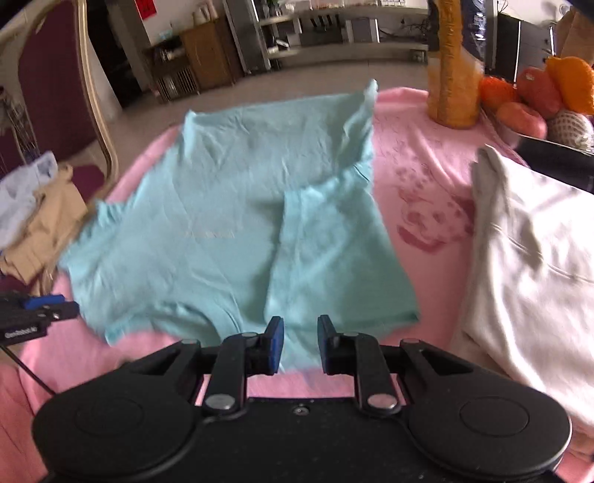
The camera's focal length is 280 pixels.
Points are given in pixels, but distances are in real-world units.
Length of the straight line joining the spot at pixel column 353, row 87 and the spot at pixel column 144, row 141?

Somewhere around 55.9 inches.

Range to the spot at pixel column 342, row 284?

8.6 inches.

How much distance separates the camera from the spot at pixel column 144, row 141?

I'd say 61.8 inches.

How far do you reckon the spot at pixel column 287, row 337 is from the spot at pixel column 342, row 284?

Close to 2.4 inches.

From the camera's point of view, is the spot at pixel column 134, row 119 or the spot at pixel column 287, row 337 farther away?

the spot at pixel column 134, row 119

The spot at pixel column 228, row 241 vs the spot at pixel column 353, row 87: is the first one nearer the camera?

Yes

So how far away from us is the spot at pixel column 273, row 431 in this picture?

Depth: 1.9 inches.

